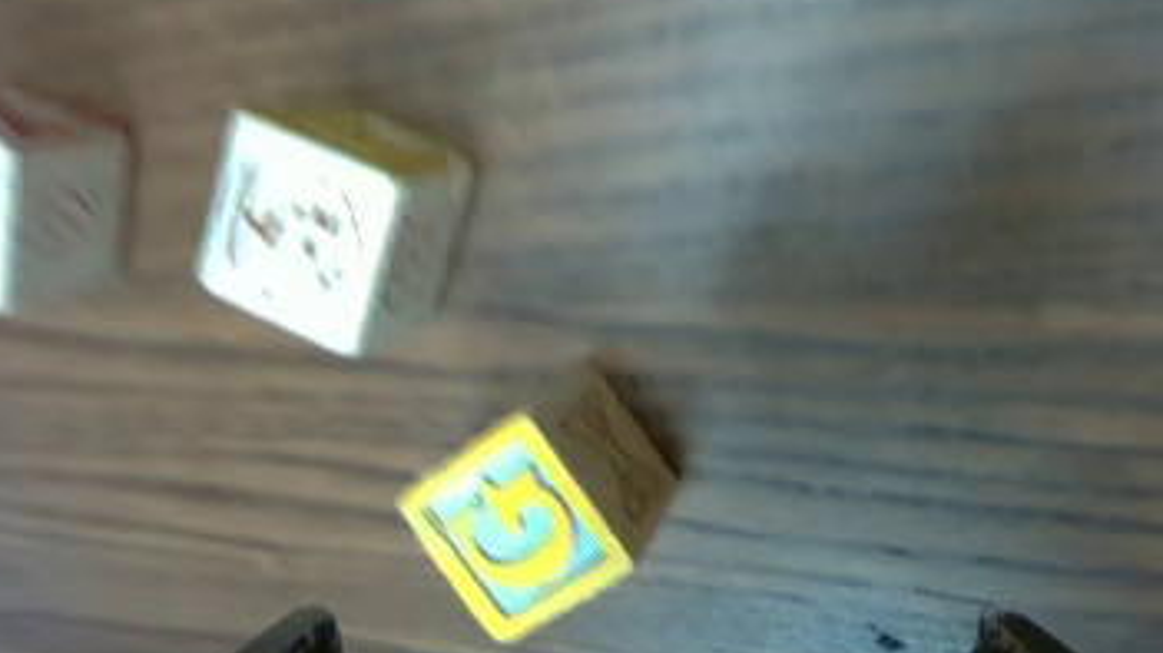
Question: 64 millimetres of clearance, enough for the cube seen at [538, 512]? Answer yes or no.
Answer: Yes.

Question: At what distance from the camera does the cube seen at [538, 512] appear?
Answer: Around 16.6 centimetres.

